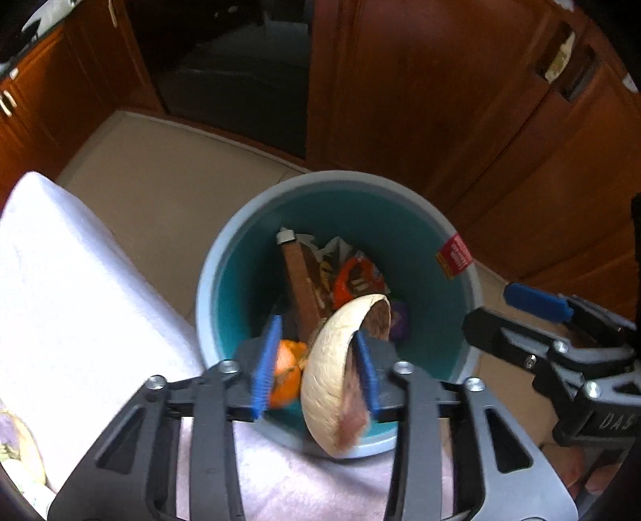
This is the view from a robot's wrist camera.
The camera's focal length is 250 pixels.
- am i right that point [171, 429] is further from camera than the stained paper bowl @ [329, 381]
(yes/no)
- no
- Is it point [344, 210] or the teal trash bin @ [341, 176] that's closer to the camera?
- the teal trash bin @ [341, 176]
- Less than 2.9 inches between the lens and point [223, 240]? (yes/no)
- no
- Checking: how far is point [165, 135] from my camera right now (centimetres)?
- roughly 74.8 centimetres
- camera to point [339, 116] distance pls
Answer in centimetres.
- roughly 42.9 centimetres
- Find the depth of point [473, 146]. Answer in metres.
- roughly 0.323 metres
